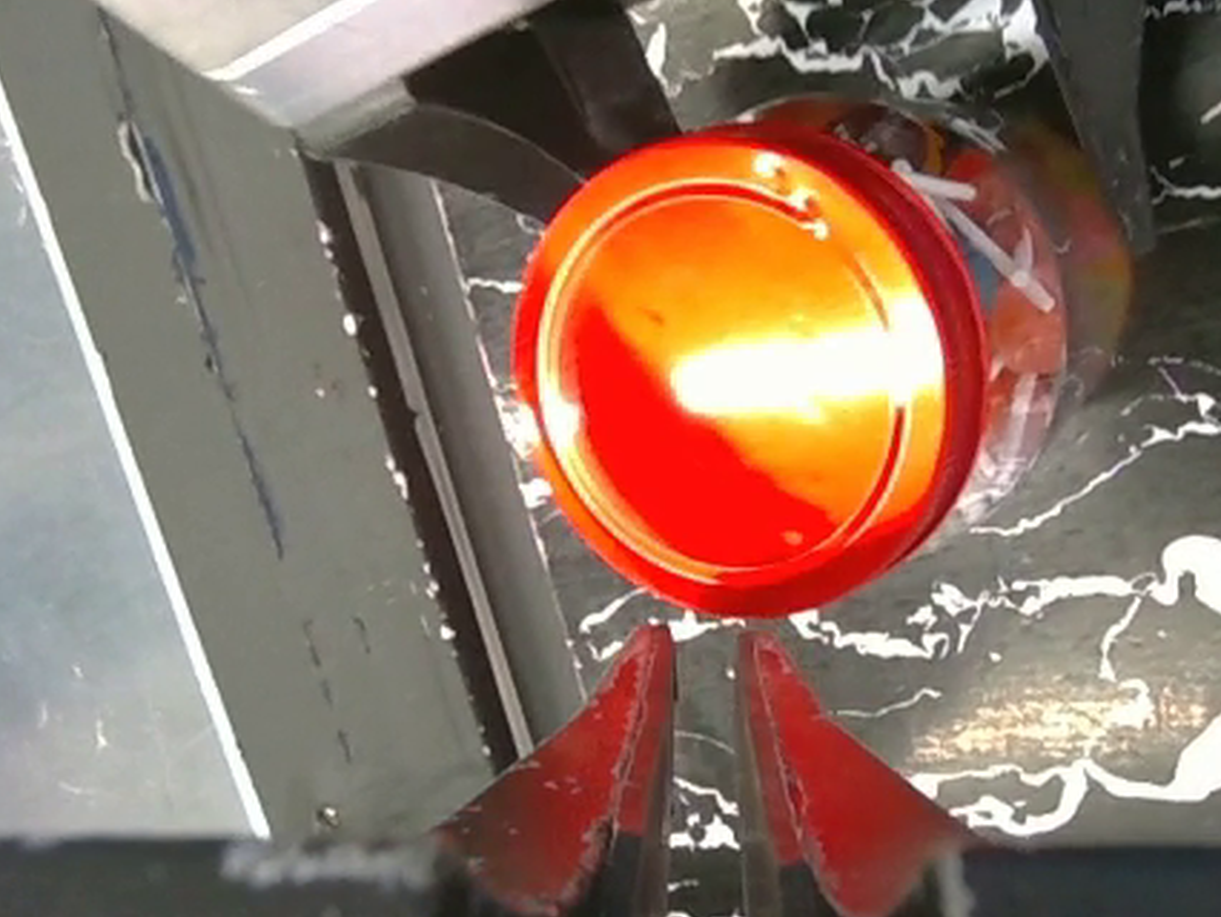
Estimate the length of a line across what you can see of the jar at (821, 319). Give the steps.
Physical size: about 5.9 cm
Opposite edges: (754, 117), (902, 560)
Size in pixels = sqrt((902 - 754)^2 + (560 - 117)^2) = 467 px
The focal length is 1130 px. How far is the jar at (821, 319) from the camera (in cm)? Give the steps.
Depth = focal length * physical size / size in pixels = 1130 * 5.9 / 467 = 14.3 cm
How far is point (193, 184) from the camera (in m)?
0.35
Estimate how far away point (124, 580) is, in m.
0.42
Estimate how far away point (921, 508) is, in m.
0.14
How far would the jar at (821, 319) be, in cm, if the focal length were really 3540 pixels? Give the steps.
Depth = focal length * physical size / size in pixels = 3540 * 5.9 / 467 = 44.7 cm
